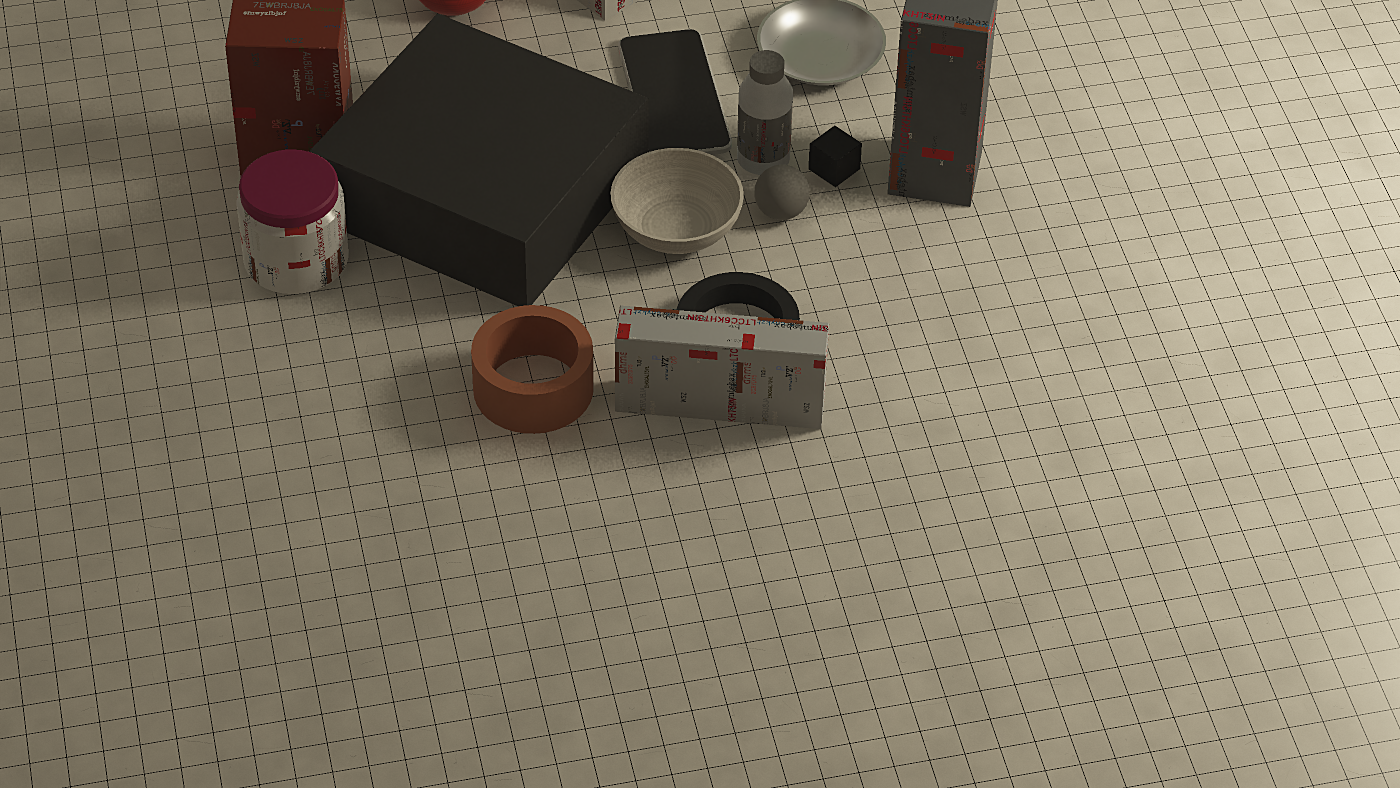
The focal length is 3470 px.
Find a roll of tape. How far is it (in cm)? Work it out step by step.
Position in the image: (536, 398)
Edges: (530, 305), (534, 433)
Size in the image = sqrt((534 - 530)**2 + (433 - 305)**2) = 128 px
Actual size ~ 11.1 cm
Depth = focal length * actual size / size in the image = 3470 * 11.1 / 128 = 300.9 cm
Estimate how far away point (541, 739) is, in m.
2.644
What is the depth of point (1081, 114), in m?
3.115
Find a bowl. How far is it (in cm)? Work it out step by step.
Position in the image: (823, 40)
Edges: (757, 42), (885, 42)
Size in the image = 885 - 757 = 128 px
Actual size ~ 11.6 cm
Depth = focal length * actual size / size in the image = 3470 * 11.6 / 128 = 314.5 cm
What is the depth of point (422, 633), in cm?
271.0
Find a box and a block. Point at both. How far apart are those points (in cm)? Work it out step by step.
Box: at (720, 367), depth ~ 281.4 cm
Block: at (835, 156), depth ~ 302.8 cm
Difference across the image ~ 21.2 cm
Depth difference = 302.8 - 281.4 = 21.4 cm
Straight-line distance = sqrt(difference across the image**2 + depth difference**2) = sqrt(21.2**2 + 21.4**2) = 30.1 cm
